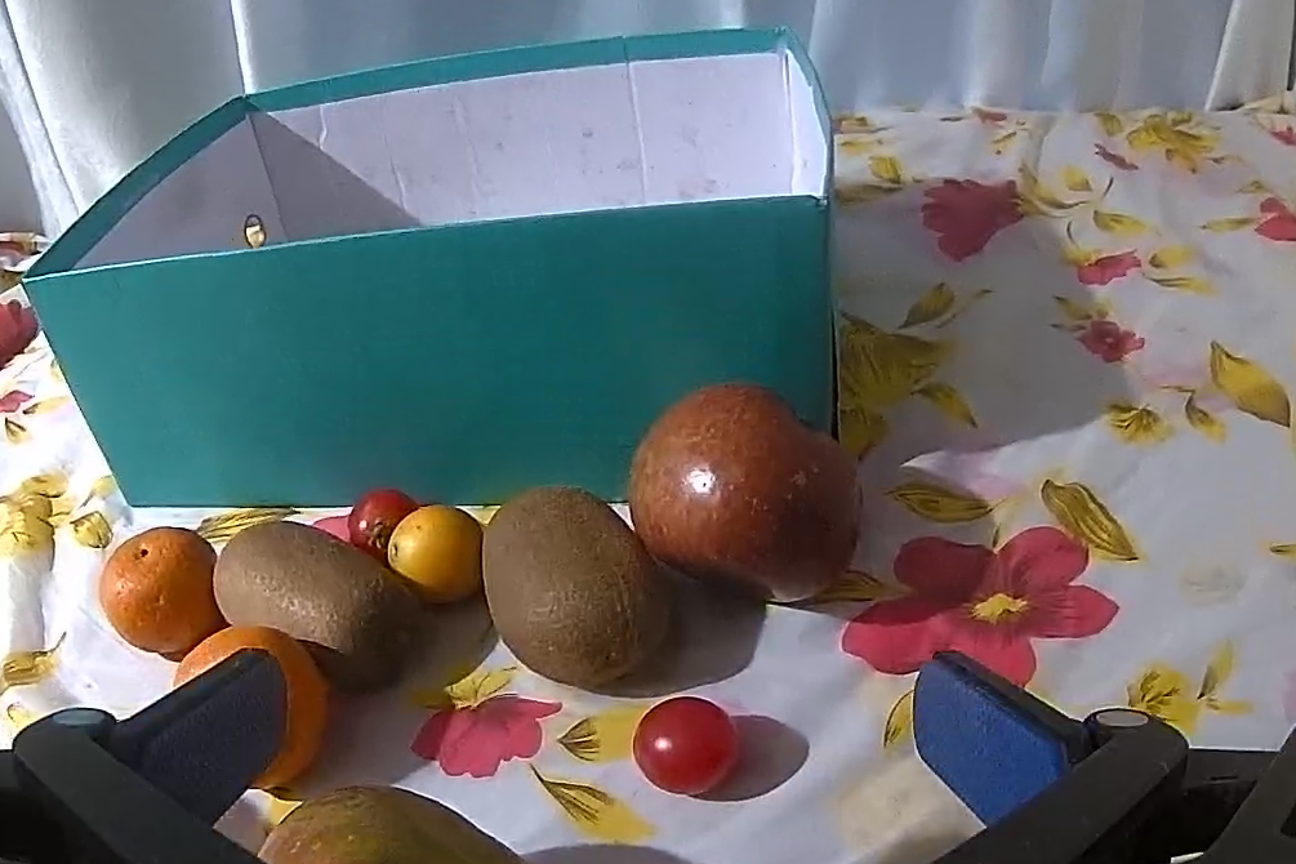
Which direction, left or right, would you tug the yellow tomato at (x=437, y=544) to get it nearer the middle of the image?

Right

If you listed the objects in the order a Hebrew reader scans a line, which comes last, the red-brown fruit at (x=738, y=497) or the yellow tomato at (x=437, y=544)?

The yellow tomato

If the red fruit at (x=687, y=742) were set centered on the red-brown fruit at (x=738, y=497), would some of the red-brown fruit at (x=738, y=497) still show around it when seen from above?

Yes

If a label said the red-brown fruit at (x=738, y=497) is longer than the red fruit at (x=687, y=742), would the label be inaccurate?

No

